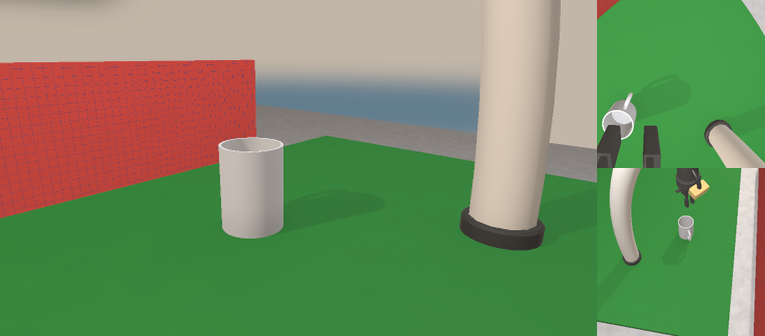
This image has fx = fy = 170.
1. dist the surface at [682, 53] to the mug located at [621, 116] (inches)? Number only.
9.8
2. Compute the norm of the vector from the surface at [691, 111] to the surface at [696, 118]. Give it in inches. Number only.
1.0
3. Find the depth of the mug located at [621, 116]. Give it in inches. Number only.
18.2
